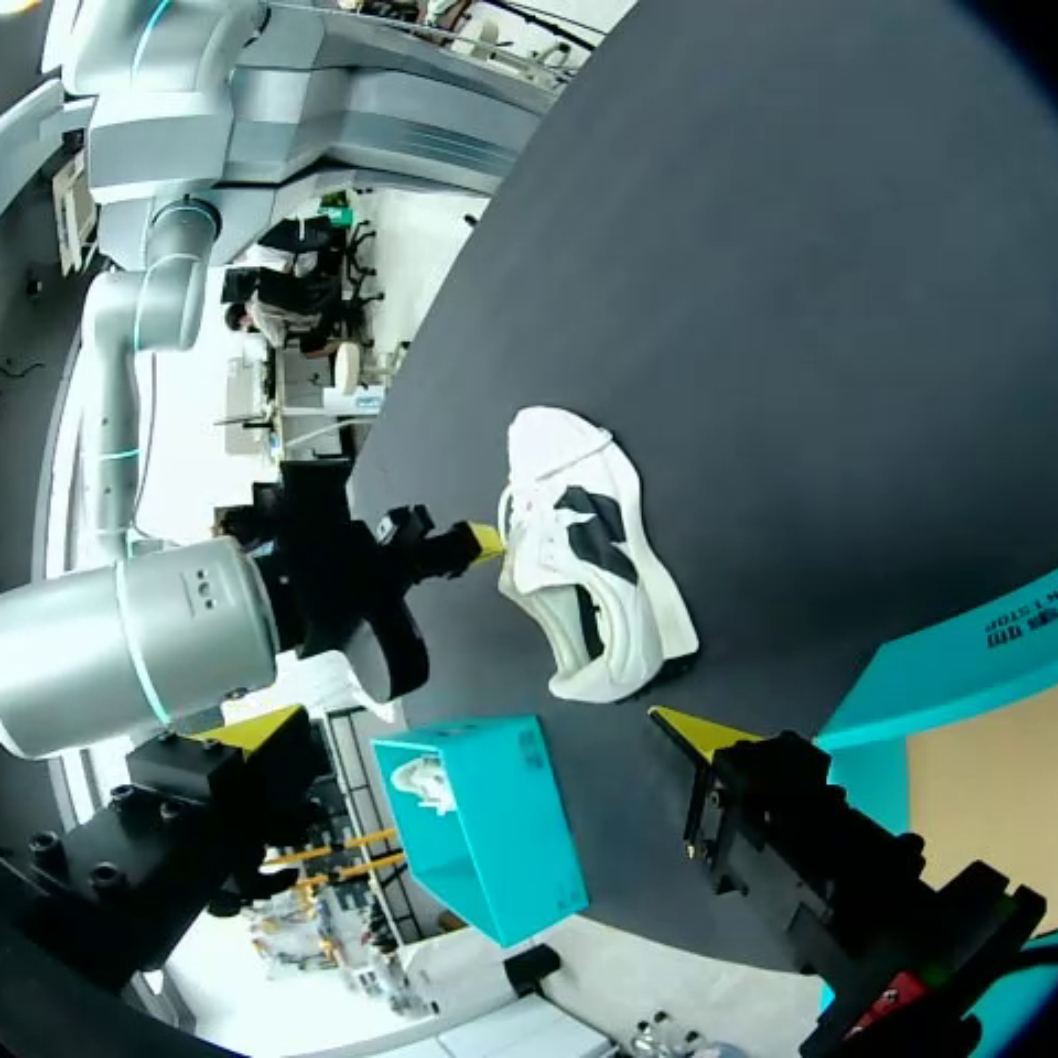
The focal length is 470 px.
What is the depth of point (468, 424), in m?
0.64
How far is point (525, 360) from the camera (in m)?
0.52
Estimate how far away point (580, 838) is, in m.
0.50
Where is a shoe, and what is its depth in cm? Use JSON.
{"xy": [583, 571], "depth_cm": 34.7}
